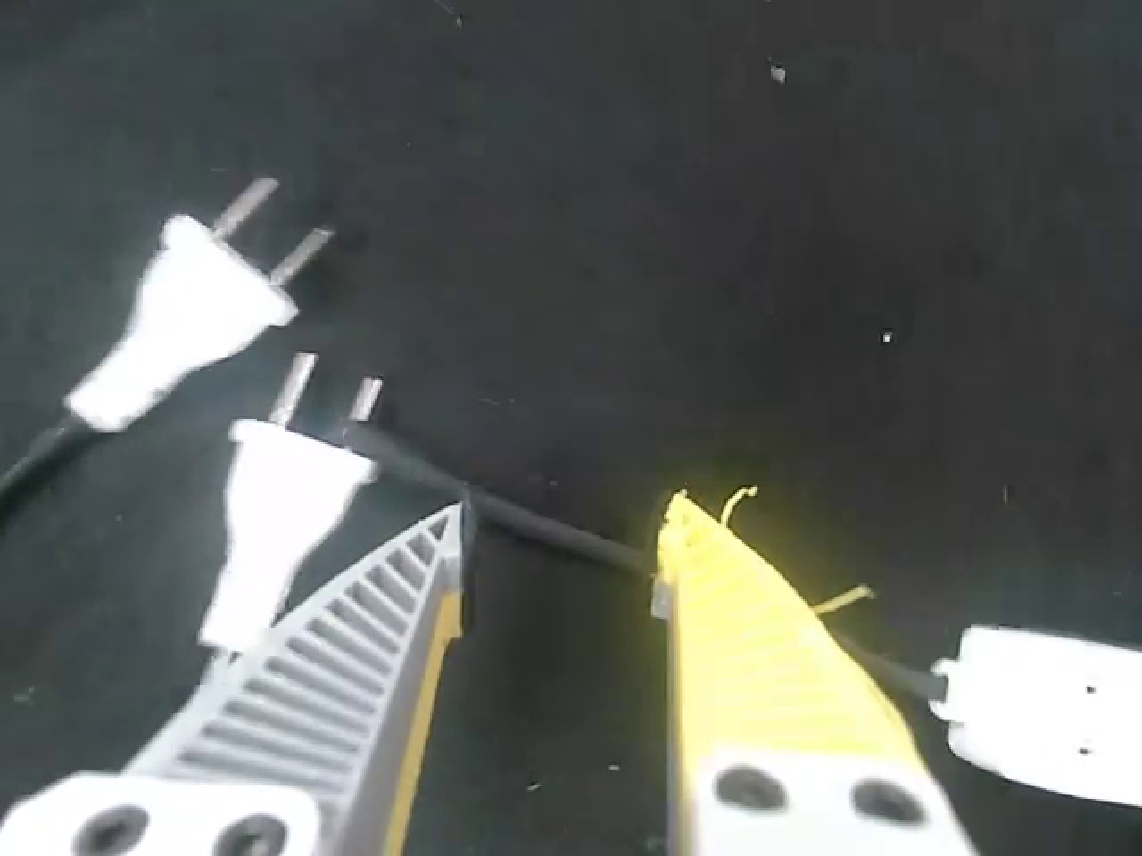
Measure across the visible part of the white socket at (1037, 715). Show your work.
Physical span: about 3.0 cm
Edges: (1025, 784), (1053, 633)
Apparent span = sqrt((1053 - 1025)^2 + (784 - 633)^2) = 154 px
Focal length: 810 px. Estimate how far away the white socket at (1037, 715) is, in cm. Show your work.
Depth = focal length * physical span / apparent span = 810 * 3.0 / 154 = 15.8 cm
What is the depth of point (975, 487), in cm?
18.3
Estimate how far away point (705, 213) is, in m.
0.18
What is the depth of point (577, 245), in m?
0.18
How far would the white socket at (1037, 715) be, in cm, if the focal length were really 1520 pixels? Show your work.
Depth = focal length * physical span / apparent span = 1520 * 3.0 / 154 = 29.6 cm
